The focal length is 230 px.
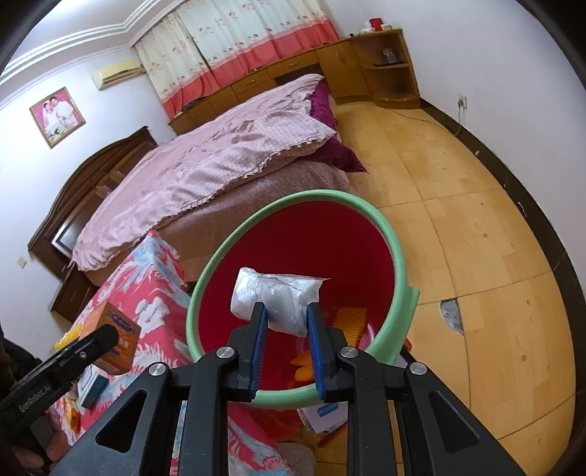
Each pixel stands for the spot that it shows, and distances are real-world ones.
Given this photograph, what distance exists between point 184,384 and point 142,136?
319.1cm

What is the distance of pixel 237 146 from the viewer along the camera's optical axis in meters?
0.613

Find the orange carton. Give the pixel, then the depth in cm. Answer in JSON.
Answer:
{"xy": [120, 328], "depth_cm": 14.4}

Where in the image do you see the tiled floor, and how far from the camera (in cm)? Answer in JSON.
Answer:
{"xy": [476, 220], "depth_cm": 69.3}

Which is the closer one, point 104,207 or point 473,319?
point 473,319

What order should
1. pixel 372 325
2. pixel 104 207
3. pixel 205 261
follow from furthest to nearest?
pixel 104 207
pixel 205 261
pixel 372 325

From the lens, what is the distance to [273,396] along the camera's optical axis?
0.473 feet

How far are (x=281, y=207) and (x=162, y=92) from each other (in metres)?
3.650

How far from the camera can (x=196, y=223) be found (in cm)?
68.4

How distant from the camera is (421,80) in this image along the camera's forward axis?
1.228 m

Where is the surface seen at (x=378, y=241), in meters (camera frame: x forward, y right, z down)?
(0.228, 0.096, -0.010)

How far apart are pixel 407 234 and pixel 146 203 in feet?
3.652

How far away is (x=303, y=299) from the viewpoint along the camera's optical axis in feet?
0.390

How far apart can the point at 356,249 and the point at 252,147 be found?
442 mm

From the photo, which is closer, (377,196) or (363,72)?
(377,196)

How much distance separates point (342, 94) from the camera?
211.8 cm

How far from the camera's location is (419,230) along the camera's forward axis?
0.801m

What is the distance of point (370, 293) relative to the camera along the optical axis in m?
0.358

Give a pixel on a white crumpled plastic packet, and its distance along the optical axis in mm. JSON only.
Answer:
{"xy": [273, 297], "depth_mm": 119}

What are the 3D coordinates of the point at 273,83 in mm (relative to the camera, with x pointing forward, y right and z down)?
(2205, -184, -2029)
